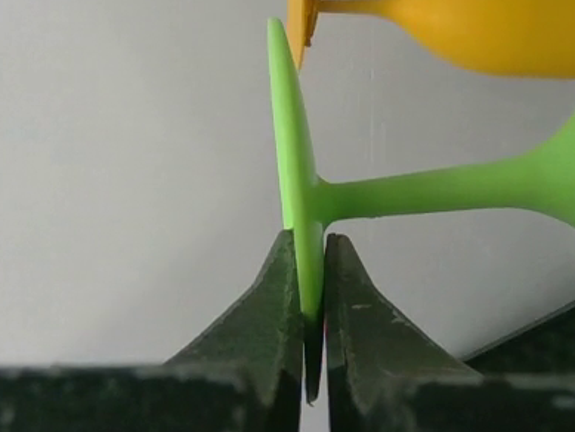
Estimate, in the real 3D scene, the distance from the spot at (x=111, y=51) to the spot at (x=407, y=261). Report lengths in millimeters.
330
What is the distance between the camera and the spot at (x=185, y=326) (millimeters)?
602
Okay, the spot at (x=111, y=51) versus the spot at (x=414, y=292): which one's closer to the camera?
spot at (x=111, y=51)
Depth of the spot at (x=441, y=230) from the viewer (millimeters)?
617
